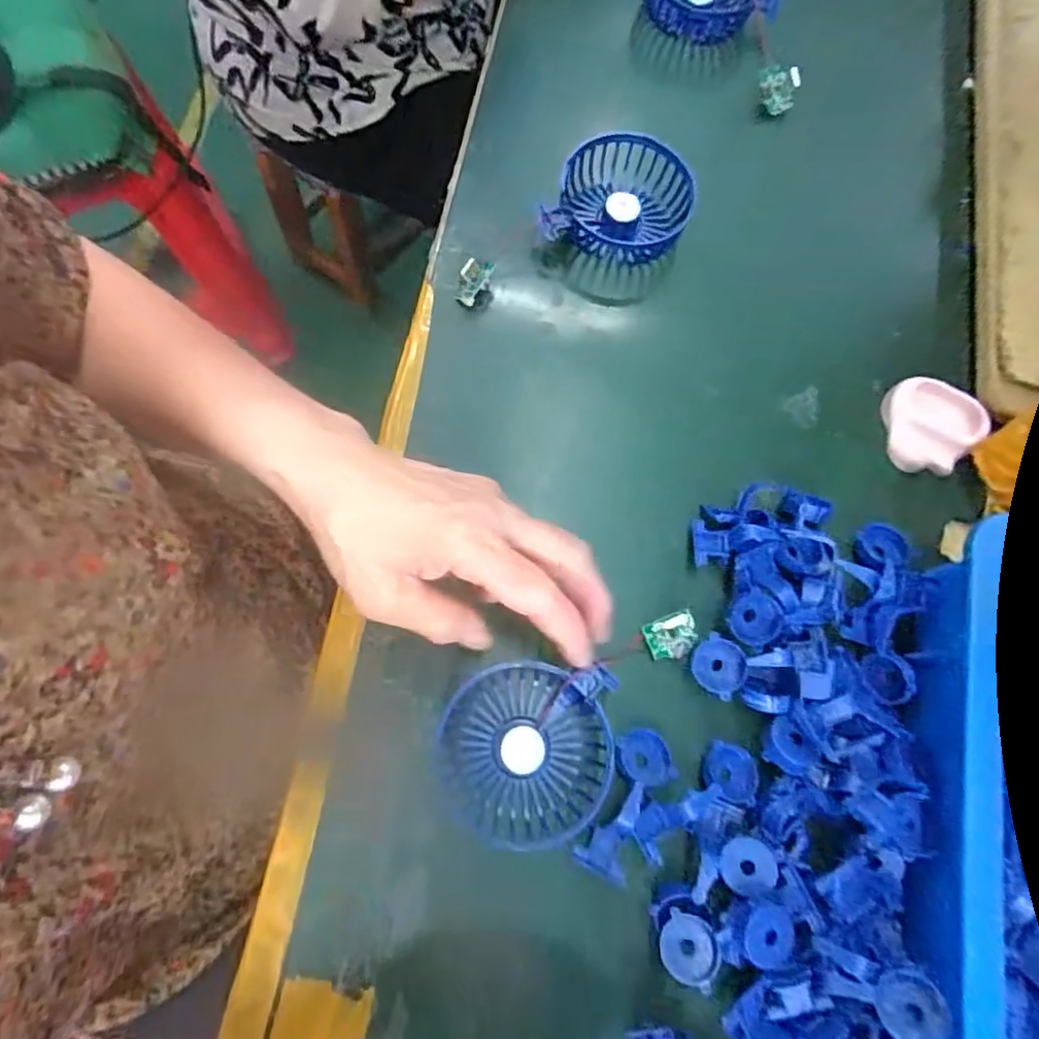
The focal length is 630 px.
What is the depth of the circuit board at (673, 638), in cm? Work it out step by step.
Endpoints: (646, 648), (697, 627)
Physical size: about 3.2 cm
Size in the image = sqrt((697 - 646)^2 + (648 - 627)^2) = 55 px
Depth = focal length * physical size / size in the image = 630 * 3.2 / 55 = 36.7 cm
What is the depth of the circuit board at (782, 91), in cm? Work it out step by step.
Endpoints: (777, 63), (777, 118)
Physical size: about 4.2 cm
Size in the image = 118 - 63 = 55 px
Depth = focal length * physical size / size in the image = 630 * 4.2 / 55 = 48.1 cm
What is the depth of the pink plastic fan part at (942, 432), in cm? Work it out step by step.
Endpoints: (883, 426), (992, 426)
Physical size: about 7.1 cm
Size in the image = 992 - 883 = 109 px
Depth = focal length * physical size / size in the image = 630 * 7.1 / 109 = 41.0 cm
